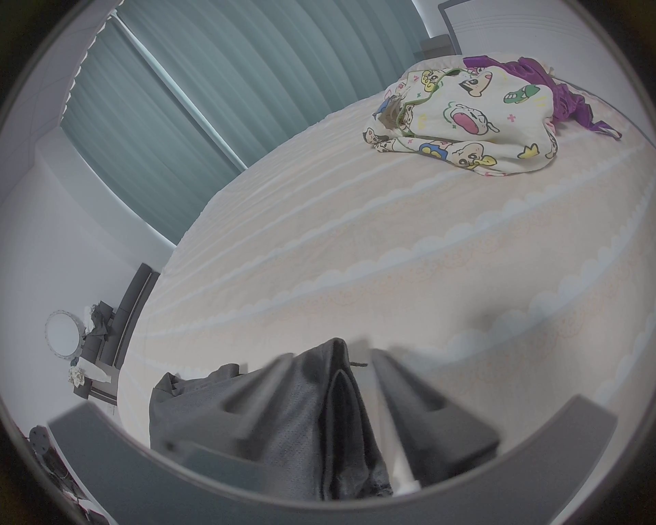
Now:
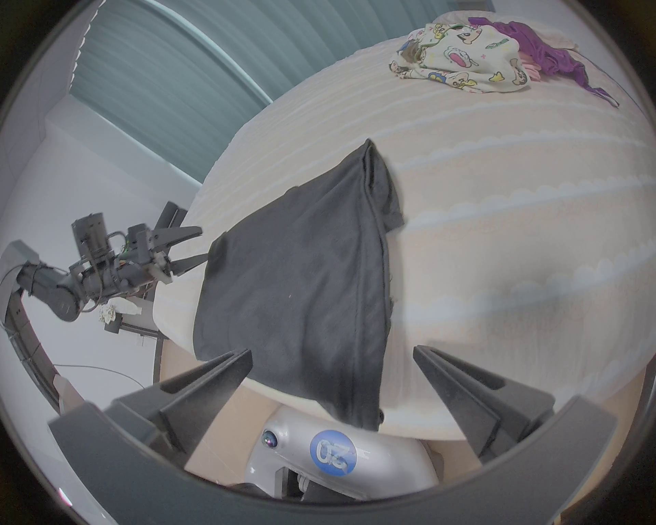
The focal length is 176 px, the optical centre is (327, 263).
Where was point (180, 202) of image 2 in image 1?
[154, 265]
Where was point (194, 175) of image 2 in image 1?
[170, 237]
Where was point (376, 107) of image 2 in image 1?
[349, 206]
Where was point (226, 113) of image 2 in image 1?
[202, 177]
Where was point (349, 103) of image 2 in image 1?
[314, 191]
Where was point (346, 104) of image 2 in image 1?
[310, 192]
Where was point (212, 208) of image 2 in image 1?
[167, 307]
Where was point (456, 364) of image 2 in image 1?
on the gripper
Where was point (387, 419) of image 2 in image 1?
out of view
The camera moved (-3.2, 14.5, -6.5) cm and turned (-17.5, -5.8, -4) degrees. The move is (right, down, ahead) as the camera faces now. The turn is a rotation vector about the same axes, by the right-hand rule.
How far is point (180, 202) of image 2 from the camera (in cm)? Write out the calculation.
Same point in image 1: (154, 265)
Lens distortion: too large to triangulate
Depth by eye ≈ 177.7 cm
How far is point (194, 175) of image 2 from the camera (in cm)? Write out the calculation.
Same point in image 1: (170, 237)
Lens distortion: too large to triangulate
Depth by eye ≈ 185.7 cm
